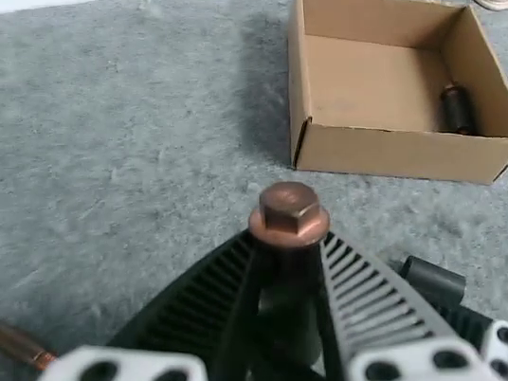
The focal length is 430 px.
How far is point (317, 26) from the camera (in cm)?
37.4
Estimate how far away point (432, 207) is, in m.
0.291
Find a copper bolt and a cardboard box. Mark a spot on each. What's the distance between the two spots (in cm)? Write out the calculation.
Copper bolt: pixel (289, 218), depth: about 10.4 cm
Cardboard box: pixel (373, 57), depth: about 37.9 cm
Offset across the image: about 12.6 cm
Depth offset = 37.9 - 10.4 = 27.5 cm
Distance = sqrt(offset across the image^2 + depth offset^2) = sqrt(12.6^2 + 27.5^2) = 30.2 cm
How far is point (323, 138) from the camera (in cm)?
26.3
